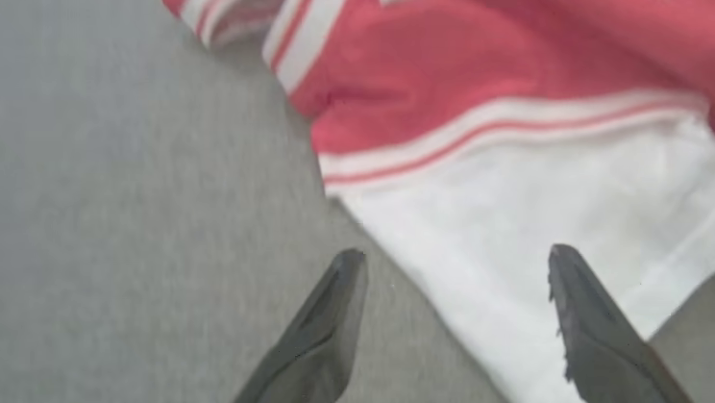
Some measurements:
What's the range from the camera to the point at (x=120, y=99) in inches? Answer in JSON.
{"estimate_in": 8.6}
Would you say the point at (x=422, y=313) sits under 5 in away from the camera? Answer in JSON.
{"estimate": false}
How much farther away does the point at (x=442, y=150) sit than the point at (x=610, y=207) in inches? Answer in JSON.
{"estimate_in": 1.0}
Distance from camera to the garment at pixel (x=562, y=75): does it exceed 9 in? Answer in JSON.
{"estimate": false}
